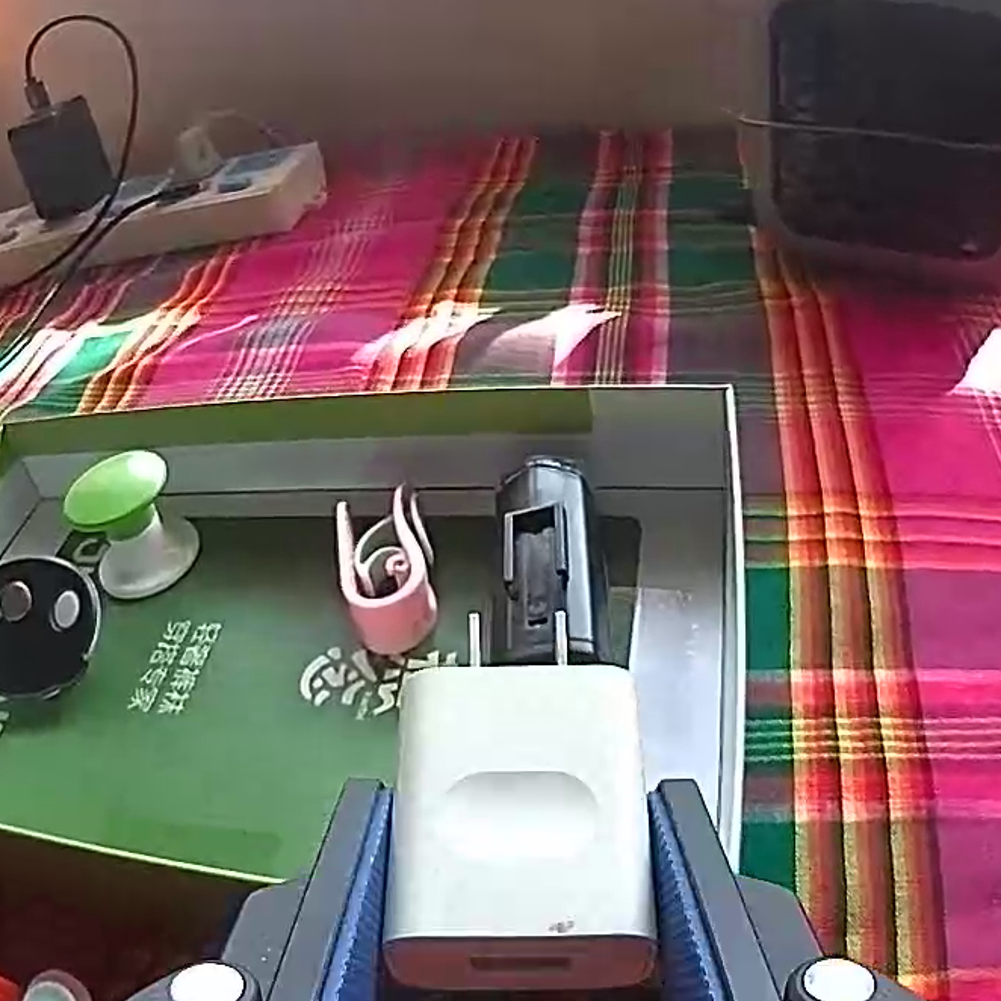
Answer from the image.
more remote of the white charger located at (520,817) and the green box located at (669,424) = green box
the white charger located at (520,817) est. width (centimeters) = 3.1
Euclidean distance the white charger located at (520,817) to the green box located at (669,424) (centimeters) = 15.7
